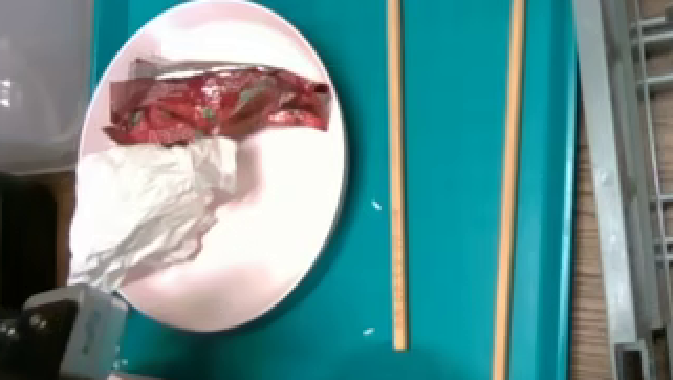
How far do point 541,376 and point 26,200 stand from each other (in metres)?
0.34

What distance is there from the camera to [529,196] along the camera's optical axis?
320 mm

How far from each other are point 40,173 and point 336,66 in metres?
0.23

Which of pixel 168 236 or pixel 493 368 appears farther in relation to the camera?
pixel 168 236

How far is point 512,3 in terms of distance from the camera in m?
0.33

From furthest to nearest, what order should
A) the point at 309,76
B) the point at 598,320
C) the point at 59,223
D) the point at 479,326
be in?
the point at 59,223 → the point at 309,76 → the point at 479,326 → the point at 598,320

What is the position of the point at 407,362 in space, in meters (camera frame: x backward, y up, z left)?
(-0.345, -0.089, -0.037)

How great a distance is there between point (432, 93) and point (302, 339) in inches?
5.92

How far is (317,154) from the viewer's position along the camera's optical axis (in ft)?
1.25

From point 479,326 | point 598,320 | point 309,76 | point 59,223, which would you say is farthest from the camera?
point 59,223

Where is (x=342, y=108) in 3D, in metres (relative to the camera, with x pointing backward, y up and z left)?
(-0.379, 0.044, -0.005)

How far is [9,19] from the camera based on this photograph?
1.376 ft

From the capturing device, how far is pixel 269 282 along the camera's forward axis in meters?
0.39

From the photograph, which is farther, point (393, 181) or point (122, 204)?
point (122, 204)

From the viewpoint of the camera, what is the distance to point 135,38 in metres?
0.43

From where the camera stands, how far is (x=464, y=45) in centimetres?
34.7

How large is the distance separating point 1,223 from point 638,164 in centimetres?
38.2

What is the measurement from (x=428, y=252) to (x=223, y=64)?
0.508 ft

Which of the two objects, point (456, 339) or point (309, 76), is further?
point (309, 76)

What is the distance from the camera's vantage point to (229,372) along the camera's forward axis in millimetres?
402

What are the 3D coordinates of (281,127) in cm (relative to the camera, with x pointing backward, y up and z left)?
(-39.1, 3.4, 2.8)

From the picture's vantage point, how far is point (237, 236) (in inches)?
15.92

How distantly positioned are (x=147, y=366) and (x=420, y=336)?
0.18 m
